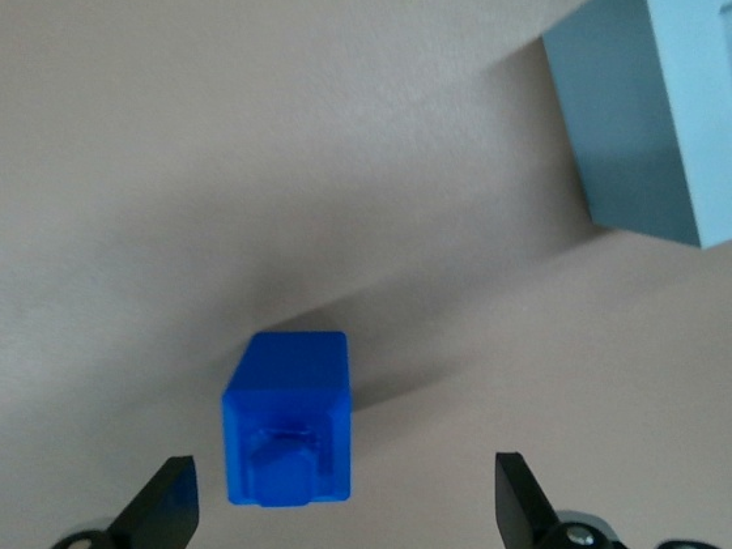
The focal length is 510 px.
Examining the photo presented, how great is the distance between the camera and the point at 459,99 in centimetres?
23.0

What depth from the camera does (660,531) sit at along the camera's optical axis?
27.2 cm

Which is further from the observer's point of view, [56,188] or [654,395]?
[654,395]

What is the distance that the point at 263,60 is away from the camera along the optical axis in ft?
0.74

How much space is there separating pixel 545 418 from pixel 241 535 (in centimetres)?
17.3

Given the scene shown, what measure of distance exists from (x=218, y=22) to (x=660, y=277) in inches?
9.50

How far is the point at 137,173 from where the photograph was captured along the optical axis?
23.3cm

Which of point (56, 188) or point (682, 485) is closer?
point (56, 188)

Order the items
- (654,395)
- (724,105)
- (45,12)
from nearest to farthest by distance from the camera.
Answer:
(724,105) → (45,12) → (654,395)

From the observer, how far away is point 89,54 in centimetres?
22.4

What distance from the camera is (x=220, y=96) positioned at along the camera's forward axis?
22.8 cm

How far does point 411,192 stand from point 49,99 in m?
0.17

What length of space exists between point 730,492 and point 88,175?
36.9cm

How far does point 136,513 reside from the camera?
0.11m

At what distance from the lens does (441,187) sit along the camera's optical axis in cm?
23.7

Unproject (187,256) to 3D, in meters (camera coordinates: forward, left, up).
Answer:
(0.241, 0.084, 0.008)

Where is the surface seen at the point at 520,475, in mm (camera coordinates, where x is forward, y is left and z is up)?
(120, -37, -49)

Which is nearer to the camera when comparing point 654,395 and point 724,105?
point 724,105

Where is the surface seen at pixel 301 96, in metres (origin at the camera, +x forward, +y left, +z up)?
(0.228, 0.029, 0.081)

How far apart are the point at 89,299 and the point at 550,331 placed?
226 mm

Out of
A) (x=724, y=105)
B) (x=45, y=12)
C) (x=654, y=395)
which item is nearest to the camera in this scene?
(x=724, y=105)

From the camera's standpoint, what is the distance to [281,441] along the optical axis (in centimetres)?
17.4

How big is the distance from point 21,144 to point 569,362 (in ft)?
0.92
